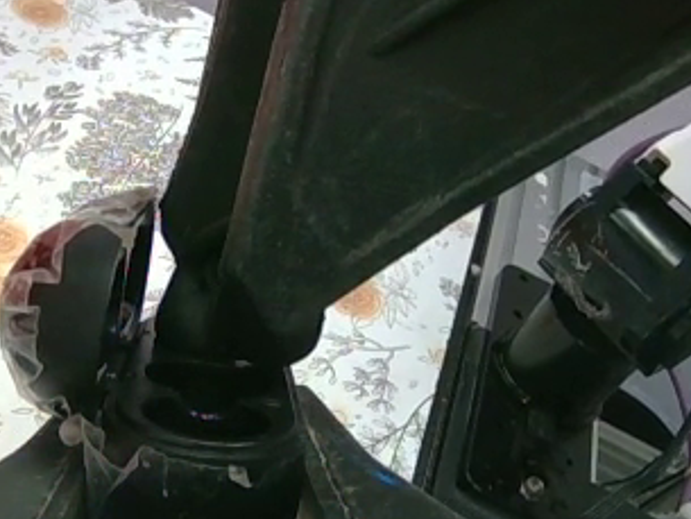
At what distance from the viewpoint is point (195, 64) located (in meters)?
0.644

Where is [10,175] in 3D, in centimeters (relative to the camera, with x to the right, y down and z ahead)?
(-18.7, -4.7, 47.8)

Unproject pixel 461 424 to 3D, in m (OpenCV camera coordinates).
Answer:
(0.060, 0.089, 0.488)

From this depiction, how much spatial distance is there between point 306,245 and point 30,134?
0.445 meters

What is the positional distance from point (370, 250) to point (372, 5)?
3.0cm

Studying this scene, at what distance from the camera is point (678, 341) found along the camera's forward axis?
1.447 ft

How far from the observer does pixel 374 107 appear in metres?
0.113

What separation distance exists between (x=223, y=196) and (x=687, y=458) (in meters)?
0.487

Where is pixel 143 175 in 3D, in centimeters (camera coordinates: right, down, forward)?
(-12.2, -5.1, 52.7)

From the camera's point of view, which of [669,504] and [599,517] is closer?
[599,517]

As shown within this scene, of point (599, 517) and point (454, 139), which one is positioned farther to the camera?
point (599, 517)

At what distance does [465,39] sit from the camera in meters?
0.114

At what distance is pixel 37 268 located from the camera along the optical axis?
93 mm

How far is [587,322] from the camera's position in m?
0.478

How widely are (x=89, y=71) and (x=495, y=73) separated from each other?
0.513 meters

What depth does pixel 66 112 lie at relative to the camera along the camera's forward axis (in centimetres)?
54.1

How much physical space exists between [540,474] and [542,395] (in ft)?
0.153

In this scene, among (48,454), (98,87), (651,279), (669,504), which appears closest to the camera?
(48,454)

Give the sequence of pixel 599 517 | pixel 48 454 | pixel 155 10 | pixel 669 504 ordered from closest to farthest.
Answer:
pixel 48 454
pixel 599 517
pixel 669 504
pixel 155 10

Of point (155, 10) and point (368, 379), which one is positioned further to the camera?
point (155, 10)

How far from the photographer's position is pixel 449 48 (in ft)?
0.374

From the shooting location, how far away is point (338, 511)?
9.1 cm

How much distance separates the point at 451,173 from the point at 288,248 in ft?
0.075
